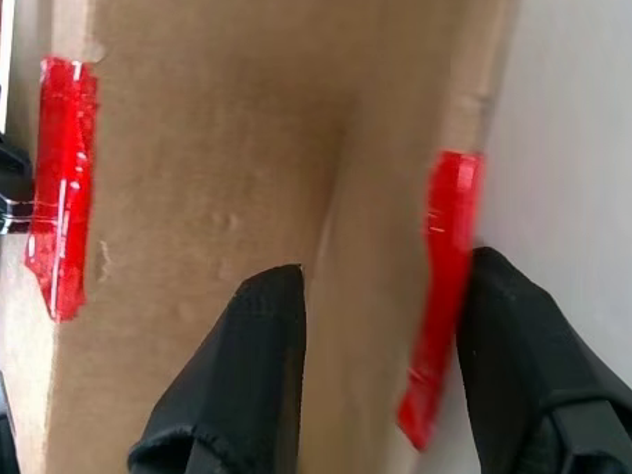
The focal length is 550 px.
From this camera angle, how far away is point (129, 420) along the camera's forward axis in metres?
0.12

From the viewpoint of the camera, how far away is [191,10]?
0.296ft

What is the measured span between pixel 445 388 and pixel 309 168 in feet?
0.18

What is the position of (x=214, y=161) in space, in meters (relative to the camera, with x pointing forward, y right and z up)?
(0.105, -0.019, 0.015)

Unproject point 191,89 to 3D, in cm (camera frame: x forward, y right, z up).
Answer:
(9.6, -2.2, 2.6)

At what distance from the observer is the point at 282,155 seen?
11.2 cm

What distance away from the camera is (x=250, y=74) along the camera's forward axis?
0.332 ft

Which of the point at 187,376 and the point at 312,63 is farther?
the point at 312,63

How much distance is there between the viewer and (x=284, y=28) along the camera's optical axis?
0.10 metres

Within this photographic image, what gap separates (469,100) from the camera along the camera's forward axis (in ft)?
0.28

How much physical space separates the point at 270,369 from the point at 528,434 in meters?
0.03

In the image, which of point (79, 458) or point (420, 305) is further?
point (79, 458)

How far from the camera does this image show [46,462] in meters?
0.11

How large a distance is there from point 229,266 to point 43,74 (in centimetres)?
5.0

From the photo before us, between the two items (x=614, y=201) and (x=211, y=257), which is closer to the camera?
(x=614, y=201)

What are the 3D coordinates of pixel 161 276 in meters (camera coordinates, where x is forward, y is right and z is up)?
(0.108, -0.030, -0.008)

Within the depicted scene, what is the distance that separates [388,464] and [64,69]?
0.09m

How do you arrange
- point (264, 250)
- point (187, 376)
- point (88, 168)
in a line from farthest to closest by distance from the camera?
point (264, 250) > point (88, 168) > point (187, 376)

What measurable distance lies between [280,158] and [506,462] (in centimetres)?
7.0

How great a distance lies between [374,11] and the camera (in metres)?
0.11

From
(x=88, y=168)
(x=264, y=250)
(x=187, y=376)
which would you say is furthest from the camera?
(x=264, y=250)

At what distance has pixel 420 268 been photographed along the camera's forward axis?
0.09 meters

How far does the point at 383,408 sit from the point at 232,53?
6.7cm
